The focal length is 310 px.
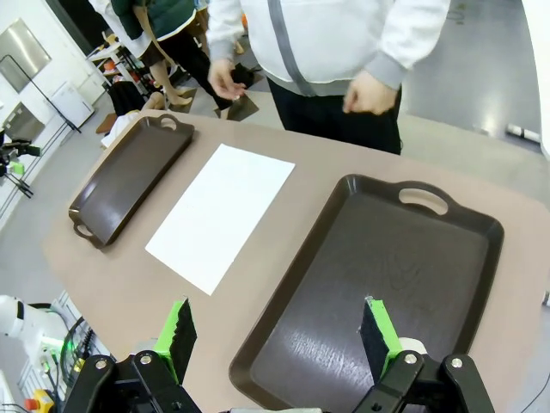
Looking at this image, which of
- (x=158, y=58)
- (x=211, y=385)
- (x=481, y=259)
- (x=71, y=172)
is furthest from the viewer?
(x=71, y=172)

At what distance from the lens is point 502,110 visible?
152.9 cm

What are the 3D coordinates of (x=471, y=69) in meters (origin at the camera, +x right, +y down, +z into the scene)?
(1.436, -1.083, 1.788)

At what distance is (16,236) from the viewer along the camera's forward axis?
256.8 centimetres

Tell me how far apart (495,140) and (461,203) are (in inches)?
56.82

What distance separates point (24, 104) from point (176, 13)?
9.468ft

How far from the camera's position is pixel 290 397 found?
381mm

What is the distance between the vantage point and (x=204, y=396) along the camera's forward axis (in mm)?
421

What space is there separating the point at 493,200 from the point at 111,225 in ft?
2.703

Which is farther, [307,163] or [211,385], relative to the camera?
[307,163]

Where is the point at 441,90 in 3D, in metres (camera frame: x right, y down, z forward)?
(1.106, -0.842, 1.766)

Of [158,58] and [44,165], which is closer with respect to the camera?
[158,58]

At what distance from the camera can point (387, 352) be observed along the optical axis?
9.7 cm

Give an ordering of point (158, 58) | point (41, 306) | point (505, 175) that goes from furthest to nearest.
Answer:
point (158, 58)
point (505, 175)
point (41, 306)

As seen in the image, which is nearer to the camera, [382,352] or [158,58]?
[382,352]

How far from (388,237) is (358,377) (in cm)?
21.4

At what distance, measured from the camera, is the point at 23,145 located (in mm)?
533

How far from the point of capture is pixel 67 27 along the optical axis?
2800mm

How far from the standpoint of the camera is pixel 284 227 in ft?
1.768

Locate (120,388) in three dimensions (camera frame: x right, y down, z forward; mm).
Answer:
(-52, 57, 82)

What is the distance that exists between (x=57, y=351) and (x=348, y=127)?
1.059 meters

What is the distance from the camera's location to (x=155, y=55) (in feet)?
6.760

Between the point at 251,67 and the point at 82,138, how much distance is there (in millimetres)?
2171
